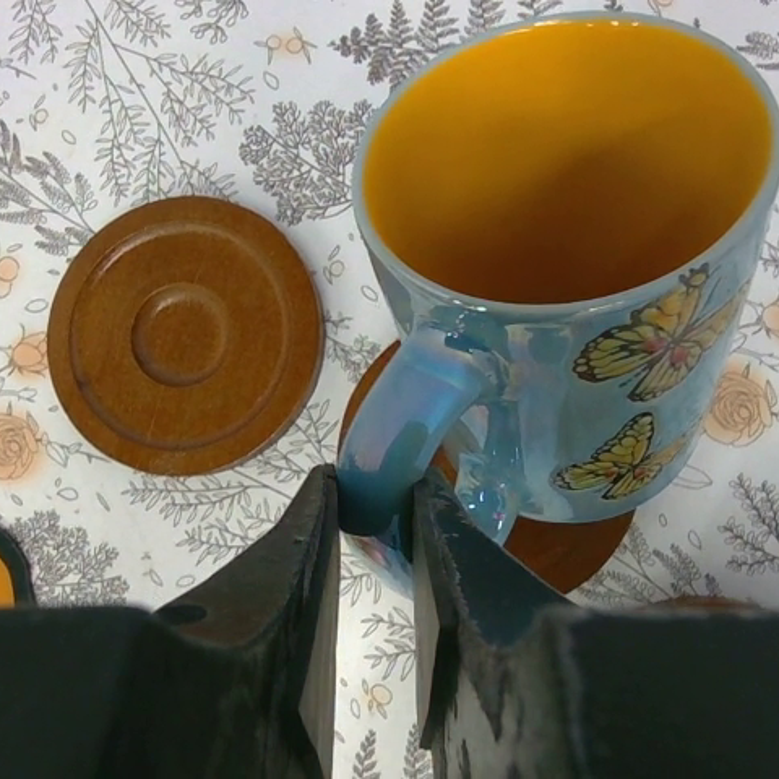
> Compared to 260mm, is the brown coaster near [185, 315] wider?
No.
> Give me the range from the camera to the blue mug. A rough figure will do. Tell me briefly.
168mm or so.
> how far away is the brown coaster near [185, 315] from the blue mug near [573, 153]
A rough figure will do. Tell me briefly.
Around 166mm.
